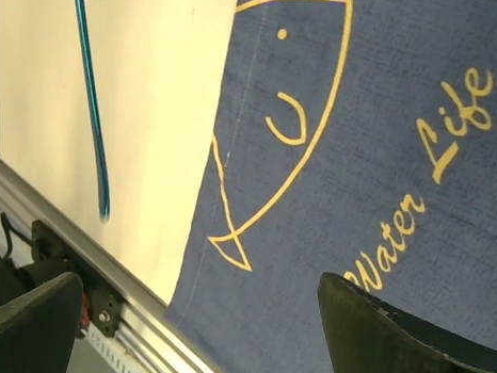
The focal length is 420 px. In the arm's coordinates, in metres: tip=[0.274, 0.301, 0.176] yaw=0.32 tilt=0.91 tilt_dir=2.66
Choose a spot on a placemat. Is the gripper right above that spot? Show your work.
Placemat: at (402, 124)
Spot straight below the gripper: (368, 207)
Error right in the picture ~ 0.015 m
Error up in the picture ~ 0.052 m
Picture right, in the arm's axes = (cos(yaw), sin(yaw)) = (cos(0.32), sin(0.32)) = (0.949, 0.315)
Picture up, in the arm's axes = (-sin(yaw), cos(yaw)) = (-0.315, 0.949)
Move = error right * picture right + error up * picture up = 0.015 * (0.949, 0.315) + 0.052 * (-0.315, 0.949) = (-0.002, 0.054) m
New position = tip + move = (0.274, 0.301) + (-0.002, 0.054) = (0.272, 0.355) m
Distance to move = sqrt((-0.002)**2 + 0.054**2) = 0.054 m
Lined up (within 0.02 m)? 0.054 >= 0.02, so no
